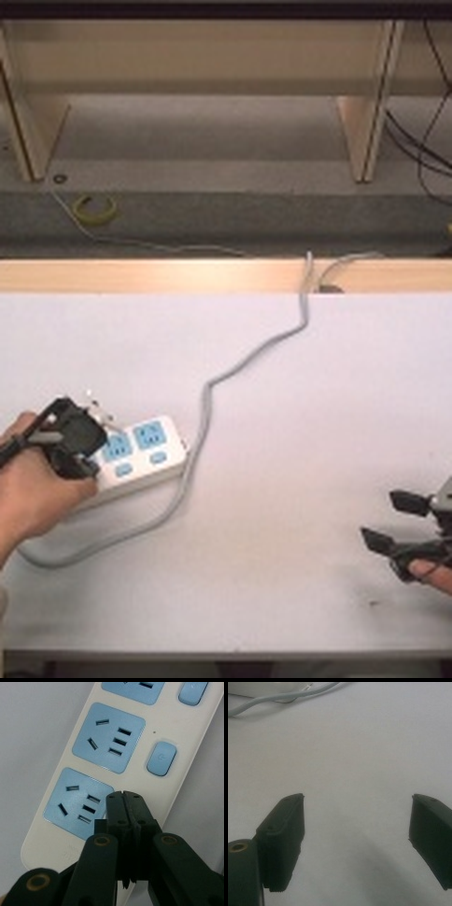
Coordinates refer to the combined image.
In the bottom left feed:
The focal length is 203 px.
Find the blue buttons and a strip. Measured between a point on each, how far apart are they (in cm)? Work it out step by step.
Blue buttons: pixel (162, 758), depth ≈ 10.9 cm
Strip: pixel (115, 740), depth ≈ 11.6 cm
Difference across the image ≈ 2.7 cm
Depth difference = 11.6 - 10.9 = 0.7 cm
Distance = sqrt(difference across the image^2 + depth difference^2) = sqrt(2.7^2 + 0.7^2) = 2.8 cm
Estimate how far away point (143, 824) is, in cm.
7.4
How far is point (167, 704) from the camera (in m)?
0.112
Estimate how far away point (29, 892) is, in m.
0.052
